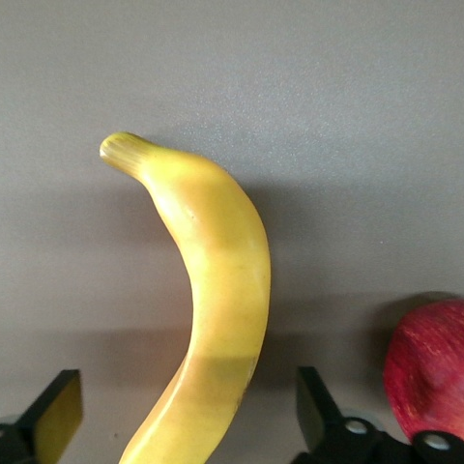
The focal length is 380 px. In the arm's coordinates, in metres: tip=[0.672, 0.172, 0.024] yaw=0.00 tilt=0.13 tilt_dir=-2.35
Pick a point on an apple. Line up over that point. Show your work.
Apple: pixel (453, 357)
Where the gripper would land: (191, 377)
Offset right in the image ≈ 0.099 m
Offset up in the image ≈ 0.022 m
Image right, in the arm's axes = (cos(yaw), sin(yaw)) = (cos(0.00), sin(0.00)) = (1.000, 0.000)
Image up, in the arm's axes = (-sin(yaw), cos(yaw)) = (0.000, 1.000)
Move = offset right × image right + offset up × image up = 0.099 × (1.000, 0.000) + 0.022 × (0.000, 1.000) = (0.099, 0.022) m
New position = tip + move = (0.672, 0.172) + (0.099, 0.022) = (0.771, 0.194) m
Distance to move = √(0.099² + 0.022²) = 0.101 m
Lined up before moving (within 0.02 m)? 0.101 ≥ 0.02, so no
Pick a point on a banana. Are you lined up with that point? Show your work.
Banana: pixel (210, 217)
Where the gripper would land: (191, 377)
Offset right in the image ≈ 0.009 m
Offset up in the image ≈ 0.070 m
Image right, in the arm's axes = (cos(yaw), sin(yaw)) = (cos(0.00), sin(0.00)) = (1.000, 0.000)
Image up, in the arm's axes = (-sin(yaw), cos(yaw)) = (0.000, 1.000)
Move = offset right × image right + offset up × image up = 0.009 × (1.000, 0.000) + 0.070 × (0.000, 1.000) = (0.009, 0.070) m
New position = tip + move = (0.672, 0.172) + (0.009, 0.070) = (0.681, 0.242) m
Distance to move = √(0.009² + 0.070²) = 0.071 m
Lined up (within 0.02 m)? 0.071 ≥ 0.02, so no
